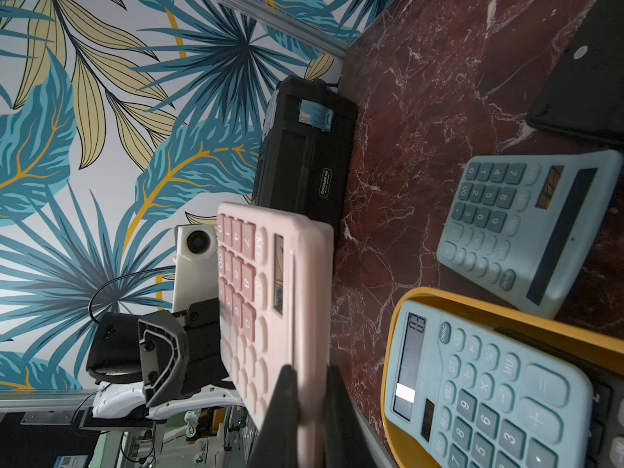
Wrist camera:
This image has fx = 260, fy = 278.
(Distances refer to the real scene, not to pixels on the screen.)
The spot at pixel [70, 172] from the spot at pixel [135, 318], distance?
Looks like 21.0in.

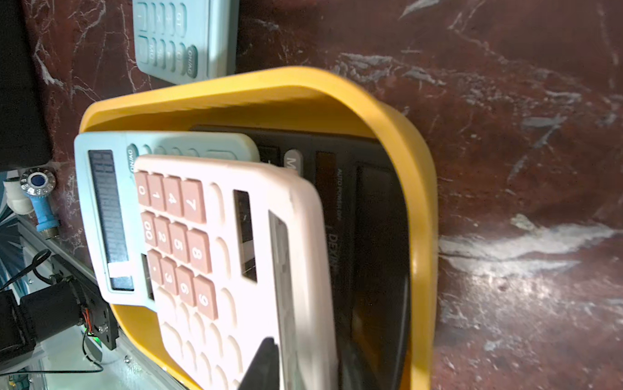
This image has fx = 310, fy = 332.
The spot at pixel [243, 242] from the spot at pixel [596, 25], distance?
Looks like 5.9in.

